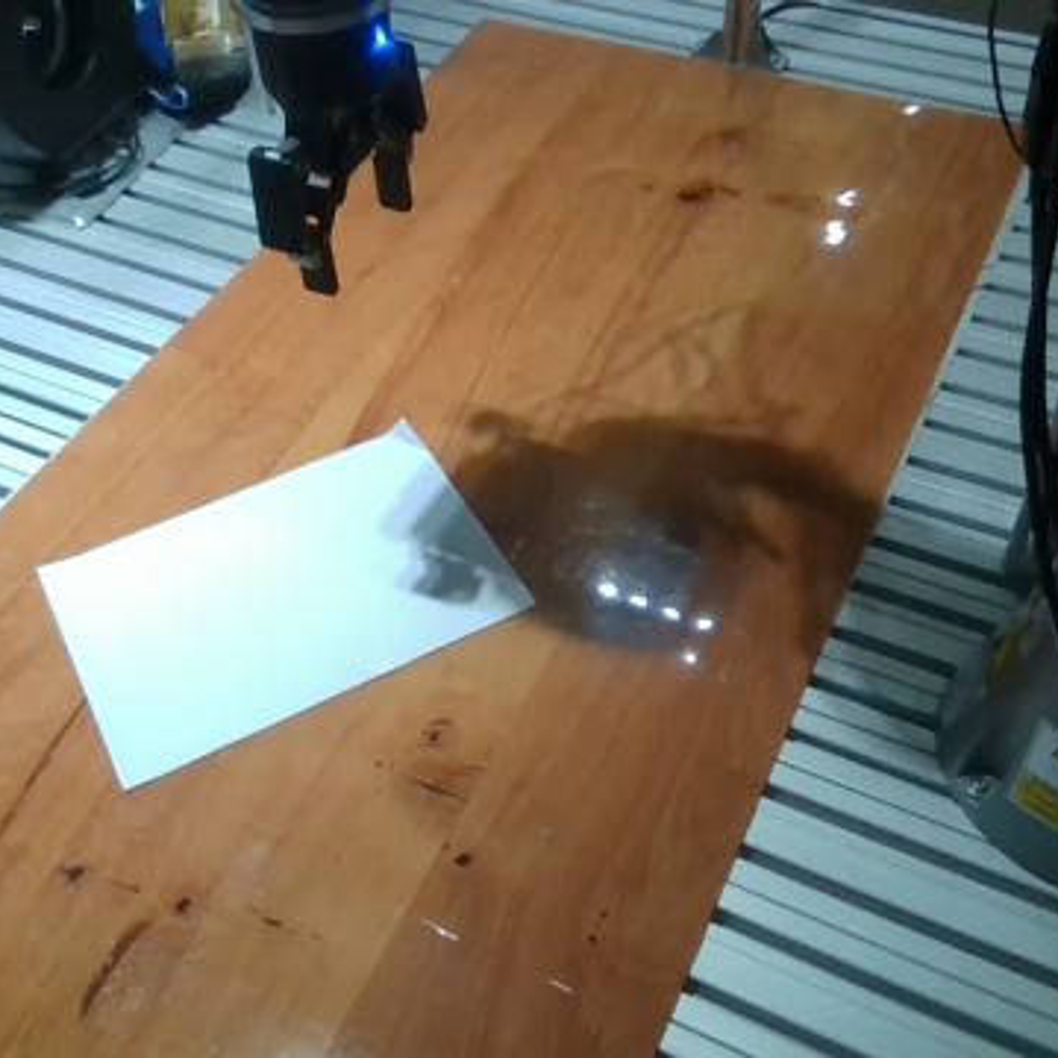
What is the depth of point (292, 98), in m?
0.728
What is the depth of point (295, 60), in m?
0.710
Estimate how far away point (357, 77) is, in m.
0.721
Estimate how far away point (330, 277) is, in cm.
79.9
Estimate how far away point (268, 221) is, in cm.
75.7
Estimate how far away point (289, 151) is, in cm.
73.3
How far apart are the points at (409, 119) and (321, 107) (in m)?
0.113
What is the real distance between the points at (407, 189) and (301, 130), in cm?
11.7
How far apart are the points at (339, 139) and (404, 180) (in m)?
0.091
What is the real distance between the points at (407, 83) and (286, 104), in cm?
10.2
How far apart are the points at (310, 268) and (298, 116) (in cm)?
9.1
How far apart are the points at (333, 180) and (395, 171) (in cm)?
8.9
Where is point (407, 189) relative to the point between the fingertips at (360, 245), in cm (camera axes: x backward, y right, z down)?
-0.9, 2.8, -3.7
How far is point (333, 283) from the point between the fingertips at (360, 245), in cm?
4.8
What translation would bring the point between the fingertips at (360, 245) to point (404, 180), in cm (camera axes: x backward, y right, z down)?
-0.5, 2.7, -4.1
